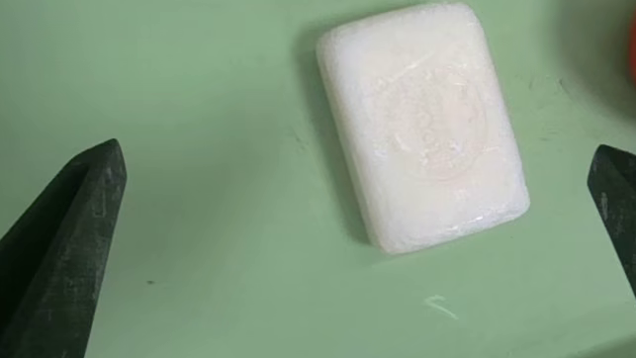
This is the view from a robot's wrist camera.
In this picture, how far from the camera is the surface at [106, 225]? Use mm. 112
Depth estimate for the surface at [435, 296], please. Use mm. 255
Please give distance of the surface at [295, 313] from the surface at [542, 6]. Use mm. 161
What is the depth value of the surface at [542, 6]? Use mm. 265
The surface at [596, 15] and the surface at [69, 216]: which of them is farther from the lens? surface at [596, 15]
depth of the surface at [254, 52]
Use mm. 254
From the camera, how far is the surface at [295, 313]? Use mm. 249
